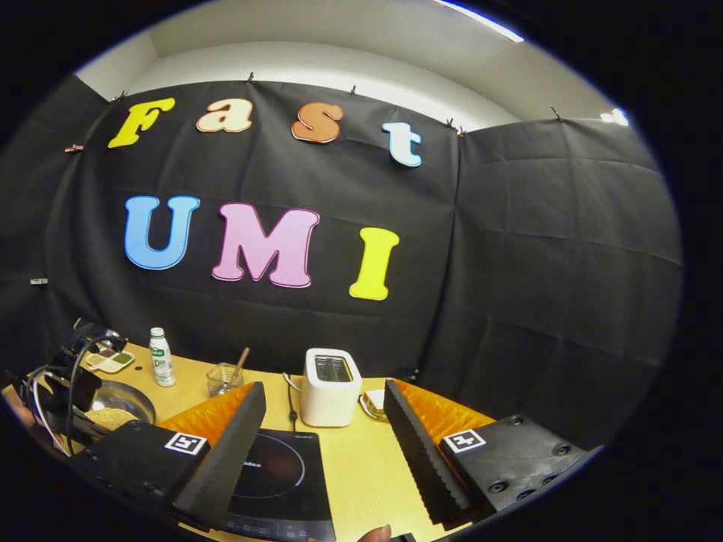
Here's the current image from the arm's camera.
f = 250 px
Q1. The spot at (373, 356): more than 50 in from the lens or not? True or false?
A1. false

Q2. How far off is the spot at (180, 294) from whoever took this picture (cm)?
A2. approx. 72.9 cm

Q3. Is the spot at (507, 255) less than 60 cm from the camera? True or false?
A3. false

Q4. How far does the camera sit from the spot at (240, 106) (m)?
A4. approx. 0.770 m

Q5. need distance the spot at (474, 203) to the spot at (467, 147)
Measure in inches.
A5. approx. 18.3 in

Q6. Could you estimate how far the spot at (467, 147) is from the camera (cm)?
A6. approx. 116.9 cm

